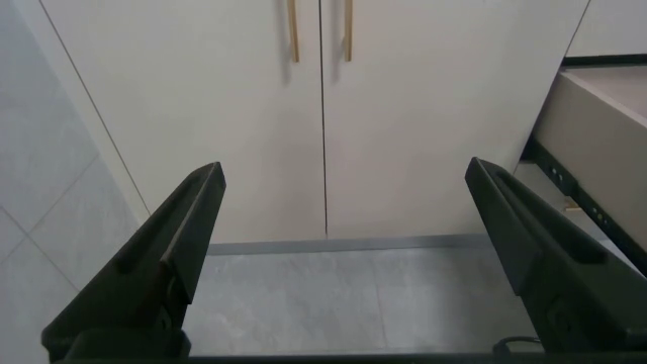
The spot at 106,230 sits 66 centimeters from the camera.
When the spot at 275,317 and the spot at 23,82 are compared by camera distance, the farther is the spot at 275,317.
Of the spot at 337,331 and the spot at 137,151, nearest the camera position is the spot at 137,151.
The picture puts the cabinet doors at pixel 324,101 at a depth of 58 centimeters.
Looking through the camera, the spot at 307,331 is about 76 centimeters away.
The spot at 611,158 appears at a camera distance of 47 centimeters.
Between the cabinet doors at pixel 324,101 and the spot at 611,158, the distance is 45 centimeters.
